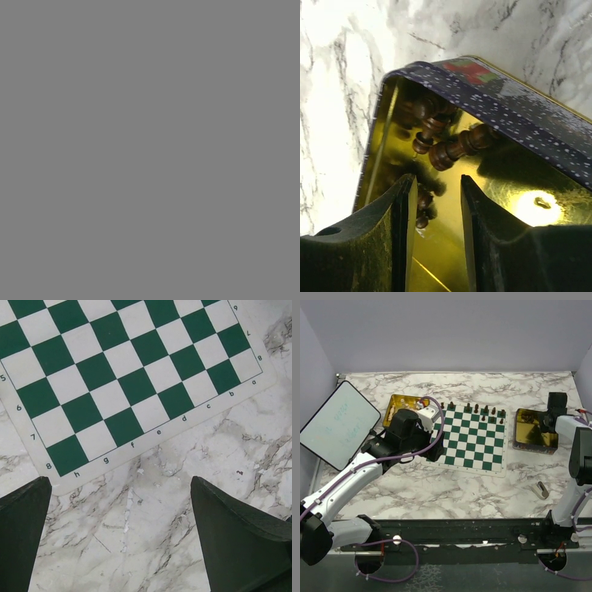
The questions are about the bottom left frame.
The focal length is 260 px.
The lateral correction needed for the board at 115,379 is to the left.
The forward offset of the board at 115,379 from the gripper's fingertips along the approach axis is 7in.
